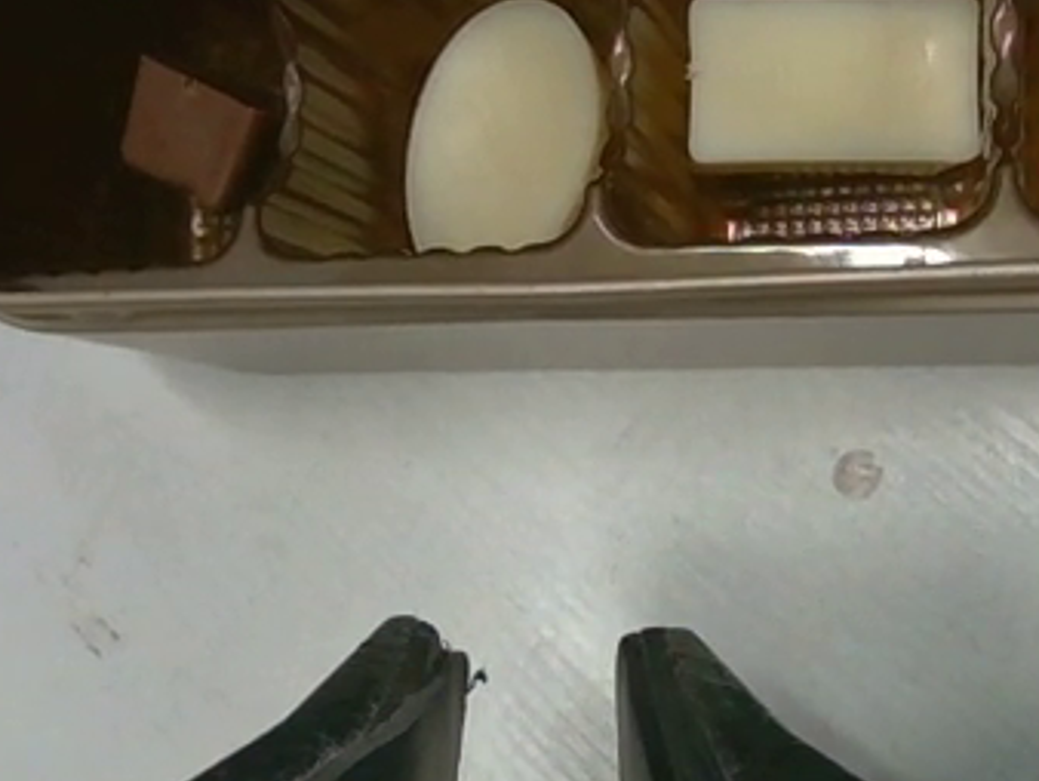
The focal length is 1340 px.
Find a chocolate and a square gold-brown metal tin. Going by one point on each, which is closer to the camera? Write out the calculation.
Chocolate: pixel (201, 127), depth ≈ 17.5 cm
Square gold-brown metal tin: pixel (1006, 272), depth ≈ 12.6 cm
Depths: 12.6 < 17.5
Answer: square gold-brown metal tin
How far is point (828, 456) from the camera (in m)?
0.188
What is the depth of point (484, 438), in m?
0.203
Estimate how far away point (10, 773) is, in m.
0.228
